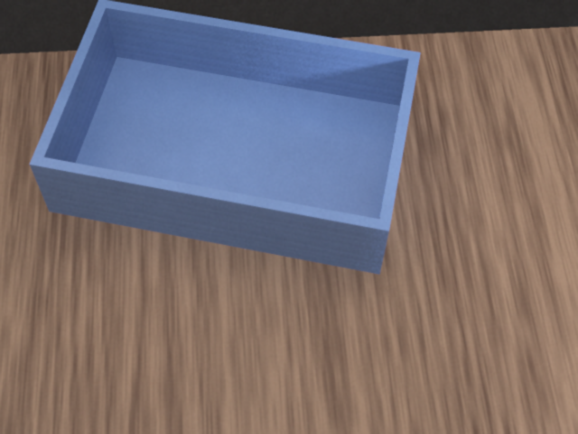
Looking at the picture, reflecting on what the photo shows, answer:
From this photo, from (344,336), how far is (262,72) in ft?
0.36

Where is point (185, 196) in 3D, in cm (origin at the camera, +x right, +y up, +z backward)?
(-3.4, 0.7, -30.2)

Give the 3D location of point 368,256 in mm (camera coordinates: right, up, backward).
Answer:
(27, -13, -311)

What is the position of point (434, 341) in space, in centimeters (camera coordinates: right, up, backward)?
(4.9, -4.2, -30.8)

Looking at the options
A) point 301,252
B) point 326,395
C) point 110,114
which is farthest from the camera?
point 110,114

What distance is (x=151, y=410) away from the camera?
0.968 feet

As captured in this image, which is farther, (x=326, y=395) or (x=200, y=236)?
(x=200, y=236)

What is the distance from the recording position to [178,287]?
0.32 metres

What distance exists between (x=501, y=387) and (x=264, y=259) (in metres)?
0.09

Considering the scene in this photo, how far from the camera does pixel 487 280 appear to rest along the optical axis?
320 millimetres

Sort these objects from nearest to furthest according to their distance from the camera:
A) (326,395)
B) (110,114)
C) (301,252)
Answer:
(326,395), (301,252), (110,114)

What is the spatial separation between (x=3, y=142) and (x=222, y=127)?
0.272 ft

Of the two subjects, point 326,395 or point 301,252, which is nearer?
point 326,395

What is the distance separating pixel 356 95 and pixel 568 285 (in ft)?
0.35

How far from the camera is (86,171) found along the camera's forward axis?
0.30 meters

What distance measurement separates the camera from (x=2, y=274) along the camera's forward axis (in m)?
0.32

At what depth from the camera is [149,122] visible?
0.35 m

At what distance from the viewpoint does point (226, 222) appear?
0.31 metres

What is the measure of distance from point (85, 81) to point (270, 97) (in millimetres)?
70

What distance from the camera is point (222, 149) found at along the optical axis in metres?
0.34

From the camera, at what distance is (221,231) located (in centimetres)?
31.7

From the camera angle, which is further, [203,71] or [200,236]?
[203,71]

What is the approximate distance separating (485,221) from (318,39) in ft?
0.29
